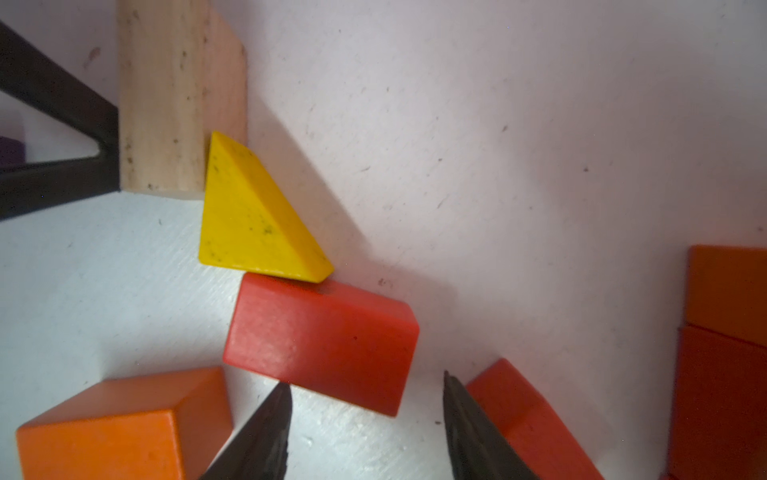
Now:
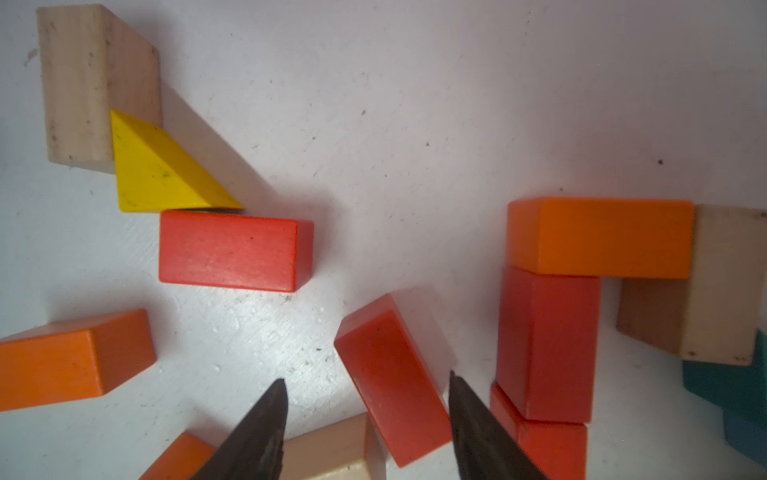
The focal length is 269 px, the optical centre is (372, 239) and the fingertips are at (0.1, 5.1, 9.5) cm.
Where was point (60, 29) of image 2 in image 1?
[145, 19]
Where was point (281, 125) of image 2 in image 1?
[399, 143]
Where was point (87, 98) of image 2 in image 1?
[176, 110]
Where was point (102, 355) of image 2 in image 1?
[184, 440]
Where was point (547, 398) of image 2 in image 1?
out of view
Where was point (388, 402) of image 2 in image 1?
out of view
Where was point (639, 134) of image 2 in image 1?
out of view
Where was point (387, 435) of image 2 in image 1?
out of view
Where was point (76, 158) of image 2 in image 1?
[157, 187]
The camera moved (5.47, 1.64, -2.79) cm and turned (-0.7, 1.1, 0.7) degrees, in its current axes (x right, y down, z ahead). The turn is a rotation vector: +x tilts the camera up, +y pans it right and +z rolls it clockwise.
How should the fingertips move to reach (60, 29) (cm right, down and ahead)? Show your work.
Match in image 1: (145, 19)
Lens distortion: small
Corrected for the turn = (145, 19) rotated by (0.7, -1.1, -0.7) degrees = (131, 13)
Disparity in x = 131 - 60 = 71 px
Pixels from centre = 131 - 372 = -241 px
Depth = (focal length * move right - pixels from centre * move ahead) / disparity = (269 * 5.47 - (-241) * (-2.79)) / 71 = (1471.43 - 672.39) / 71 = 799.04 / 71 = 11.3 cm
Right of the camera ≈ -13.1 cm
Down from the camera ≈ -8.3 cm
From the fingertips = (right, down, depth) - fingertips = (-13.1, -8.3, 11.3) - (0.1, 5.1, 9.5) = (-13.2, -13.4, 1.8) cm
Would the fingertips close on that exact spot? no
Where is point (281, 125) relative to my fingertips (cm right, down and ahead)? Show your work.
Match in image 1: (399, 143)
Lens distortion: small
Corrected for the turn = (399, 143) rotated by (0.7, -1.1, -0.7) degrees = (393, 139)
Disparity in x = 393 - 281 = 112 px
Pixels from centre = 393 - 372 = 21 px
Depth = (focal length * move right - pixels from centre * move ahead) / disparity = (269 * 5.47 - 21 * (-2.79)) / 112 = (1471.43 - (-58.59)) / 112 = 1530.02 / 112 = 13.7 cm
Right of the camera ≈ -4.6 cm
Down from the camera ≈ -5.4 cm
From the fingertips = (right, down, depth) - fingertips = (-4.6, -5.4, 13.7) - (0.1, 5.1, 9.5) = (-4.7, -10.5, 4.2) cm
Would the fingertips close on that exact spot? no
